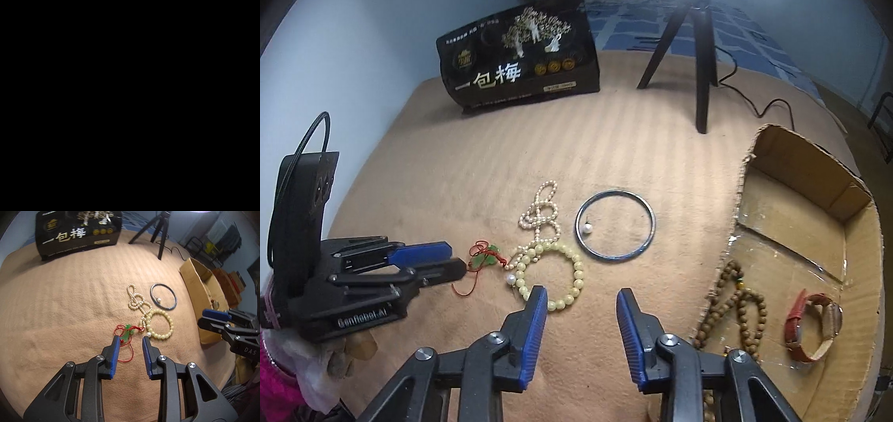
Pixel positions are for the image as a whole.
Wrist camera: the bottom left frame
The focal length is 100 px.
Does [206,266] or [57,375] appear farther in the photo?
[206,266]

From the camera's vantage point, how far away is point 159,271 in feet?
0.841

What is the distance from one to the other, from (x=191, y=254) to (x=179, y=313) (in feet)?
6.527

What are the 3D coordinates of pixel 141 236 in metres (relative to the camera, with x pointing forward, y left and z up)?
(0.348, -0.050, 0.340)

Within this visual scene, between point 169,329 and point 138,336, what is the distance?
70 millimetres

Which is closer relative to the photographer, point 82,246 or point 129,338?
point 129,338

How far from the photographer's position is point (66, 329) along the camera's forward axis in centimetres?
13.4

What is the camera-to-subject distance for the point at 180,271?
0.287 meters

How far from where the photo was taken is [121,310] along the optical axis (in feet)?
0.575

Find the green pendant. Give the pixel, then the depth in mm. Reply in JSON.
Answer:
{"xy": [127, 333], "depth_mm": 158}

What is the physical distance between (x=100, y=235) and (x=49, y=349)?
0.286 m

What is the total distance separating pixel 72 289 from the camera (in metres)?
0.164

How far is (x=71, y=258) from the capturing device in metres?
0.194

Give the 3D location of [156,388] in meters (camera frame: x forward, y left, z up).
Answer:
(0.132, -0.045, -0.130)

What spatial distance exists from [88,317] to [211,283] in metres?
0.446

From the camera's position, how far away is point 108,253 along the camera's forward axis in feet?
0.768

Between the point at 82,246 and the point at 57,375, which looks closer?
the point at 57,375

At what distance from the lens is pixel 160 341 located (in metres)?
0.171
